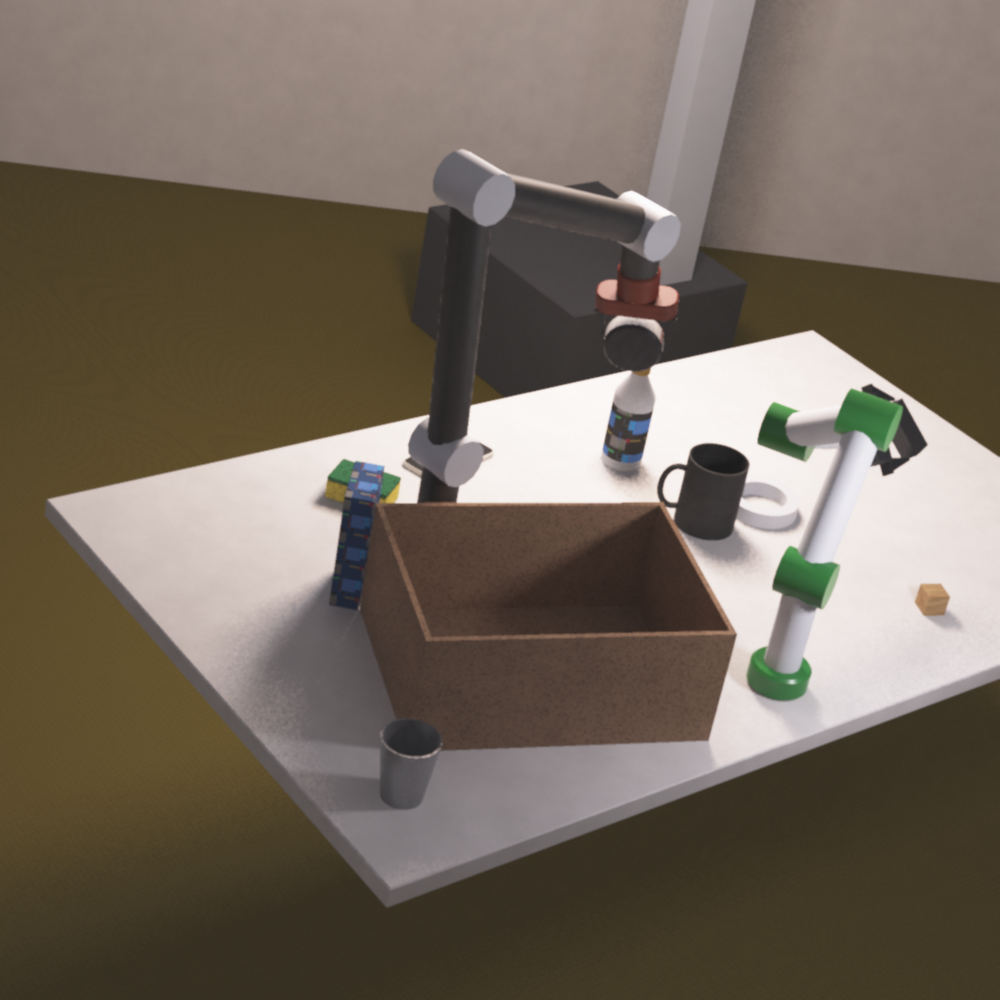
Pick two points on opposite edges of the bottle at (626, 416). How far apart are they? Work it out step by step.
Physical size ≈ 6.2 cm
Edges: (610, 413), (650, 422)
Size in the image = √((650 − 610)² + (422 − 413)²) = 41 px
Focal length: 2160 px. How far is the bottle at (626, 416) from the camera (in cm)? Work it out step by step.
Distance = focal length × physical size / size in the image = 2160 × 6.2 / 41 = 326.6 cm
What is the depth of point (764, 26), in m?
5.490
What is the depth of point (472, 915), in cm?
347.1
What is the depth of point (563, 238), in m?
4.983
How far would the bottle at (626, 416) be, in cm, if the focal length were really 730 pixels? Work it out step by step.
Distance = focal length × physical size / size in the image = 730 × 6.2 / 41 = 110.4 cm
